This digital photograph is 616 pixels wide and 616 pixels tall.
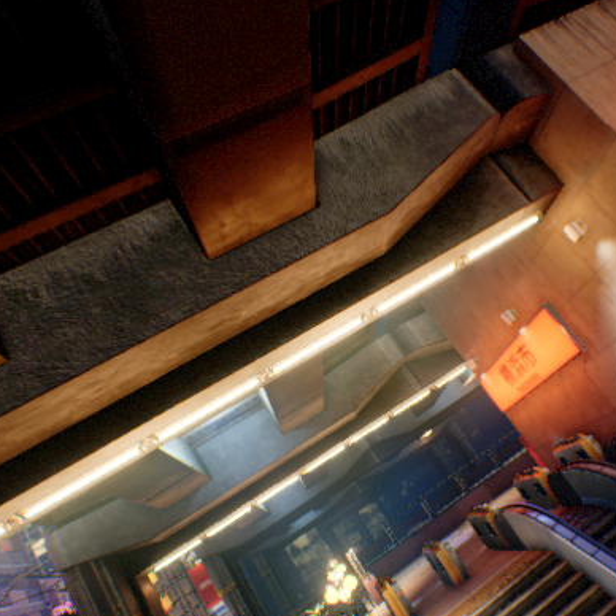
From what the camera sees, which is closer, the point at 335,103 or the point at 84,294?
the point at 84,294

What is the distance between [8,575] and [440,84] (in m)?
47.1

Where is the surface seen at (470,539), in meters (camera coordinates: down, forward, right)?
(8.78, 18.05, 6.21)

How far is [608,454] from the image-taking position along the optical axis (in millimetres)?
13203

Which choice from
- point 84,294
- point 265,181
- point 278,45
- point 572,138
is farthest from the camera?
point 572,138

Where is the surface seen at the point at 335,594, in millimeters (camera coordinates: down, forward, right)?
(6148, 10441, 624)

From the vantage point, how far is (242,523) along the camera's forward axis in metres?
36.2

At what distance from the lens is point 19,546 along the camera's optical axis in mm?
42360

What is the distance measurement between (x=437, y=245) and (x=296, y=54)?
5159mm

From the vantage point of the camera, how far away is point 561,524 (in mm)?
9806

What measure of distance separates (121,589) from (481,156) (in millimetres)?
19835

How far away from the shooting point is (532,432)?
17.7 metres

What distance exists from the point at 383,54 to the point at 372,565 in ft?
73.2

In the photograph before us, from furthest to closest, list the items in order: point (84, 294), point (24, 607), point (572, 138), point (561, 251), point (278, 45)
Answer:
point (24, 607)
point (561, 251)
point (572, 138)
point (84, 294)
point (278, 45)

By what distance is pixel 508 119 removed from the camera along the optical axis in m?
10.6

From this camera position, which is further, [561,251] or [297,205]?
[561,251]

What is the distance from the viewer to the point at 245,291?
339 inches

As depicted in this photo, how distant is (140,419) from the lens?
9.13 meters

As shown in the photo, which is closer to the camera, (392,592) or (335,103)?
(335,103)

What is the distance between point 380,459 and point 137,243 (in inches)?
1505

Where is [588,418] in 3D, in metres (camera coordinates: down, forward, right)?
(3.32, 14.16, 8.47)

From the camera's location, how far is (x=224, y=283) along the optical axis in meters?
8.60

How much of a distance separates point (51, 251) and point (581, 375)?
1306cm
